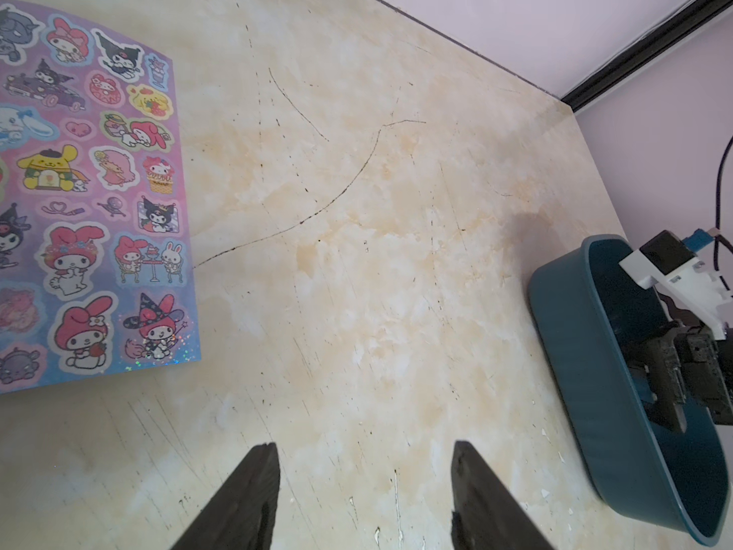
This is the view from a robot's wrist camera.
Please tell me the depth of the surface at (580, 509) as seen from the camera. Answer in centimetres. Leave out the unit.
29
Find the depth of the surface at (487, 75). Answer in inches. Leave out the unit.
19
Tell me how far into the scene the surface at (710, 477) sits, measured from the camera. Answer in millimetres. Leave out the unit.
335
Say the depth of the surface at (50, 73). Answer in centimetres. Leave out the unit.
15
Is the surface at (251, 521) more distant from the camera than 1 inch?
Yes
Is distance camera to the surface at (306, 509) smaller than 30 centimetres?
Yes
